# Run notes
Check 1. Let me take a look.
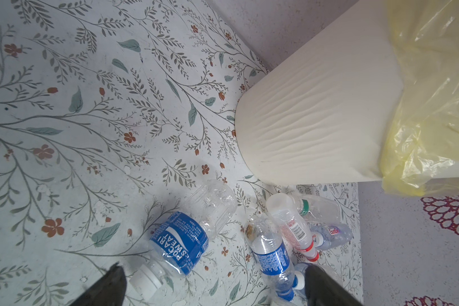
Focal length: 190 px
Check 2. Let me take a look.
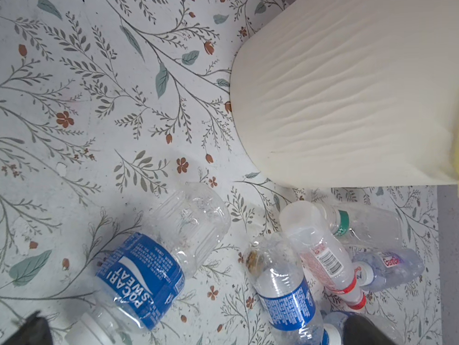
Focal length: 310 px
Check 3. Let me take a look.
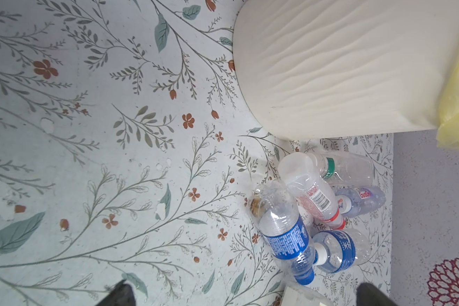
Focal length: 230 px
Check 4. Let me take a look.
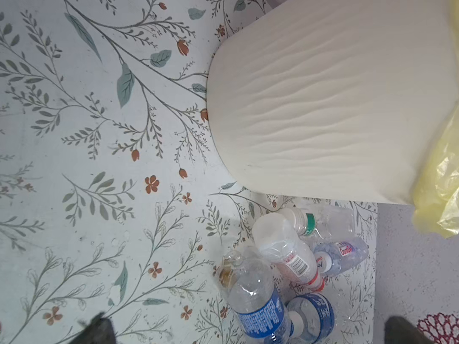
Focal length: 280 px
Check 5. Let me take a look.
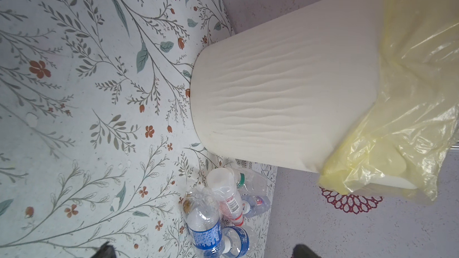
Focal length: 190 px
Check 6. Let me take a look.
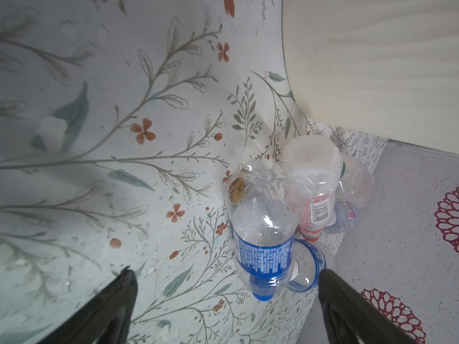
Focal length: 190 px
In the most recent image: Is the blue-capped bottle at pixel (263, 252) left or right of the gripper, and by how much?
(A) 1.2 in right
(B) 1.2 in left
A
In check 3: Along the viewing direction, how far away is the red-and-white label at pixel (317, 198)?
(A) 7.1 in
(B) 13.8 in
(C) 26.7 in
B
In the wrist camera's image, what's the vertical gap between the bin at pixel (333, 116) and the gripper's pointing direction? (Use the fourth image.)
0.7 in up.
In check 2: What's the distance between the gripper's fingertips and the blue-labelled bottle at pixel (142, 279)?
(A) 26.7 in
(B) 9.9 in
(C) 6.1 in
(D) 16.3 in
C
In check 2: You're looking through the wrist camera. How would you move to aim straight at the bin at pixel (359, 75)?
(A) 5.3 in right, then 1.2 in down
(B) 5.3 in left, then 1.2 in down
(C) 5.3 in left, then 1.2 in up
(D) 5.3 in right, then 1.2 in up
D
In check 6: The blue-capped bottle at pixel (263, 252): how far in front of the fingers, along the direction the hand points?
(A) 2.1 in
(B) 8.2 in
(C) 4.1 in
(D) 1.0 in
A
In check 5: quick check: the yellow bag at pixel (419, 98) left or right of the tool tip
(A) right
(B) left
A
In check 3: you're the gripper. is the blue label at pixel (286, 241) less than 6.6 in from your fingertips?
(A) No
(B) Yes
A
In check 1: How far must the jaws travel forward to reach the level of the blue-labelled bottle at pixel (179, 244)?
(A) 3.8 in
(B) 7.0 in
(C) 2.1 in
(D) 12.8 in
A
